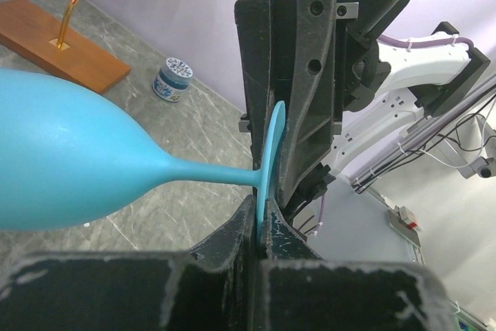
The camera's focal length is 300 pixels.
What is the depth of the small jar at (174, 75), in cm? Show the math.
Physical span ≈ 8.8 cm
Edge pixels: (163, 98), (182, 61)
Span in pixels = √((182 - 163)² + (98 - 61)²) = 42 px
Distance from the camera = focal length × physical span / span in pixels = 300 × 8.8 / 42 = 62.9 cm
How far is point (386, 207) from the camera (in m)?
0.991
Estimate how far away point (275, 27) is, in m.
0.182
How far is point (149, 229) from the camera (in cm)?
43.5
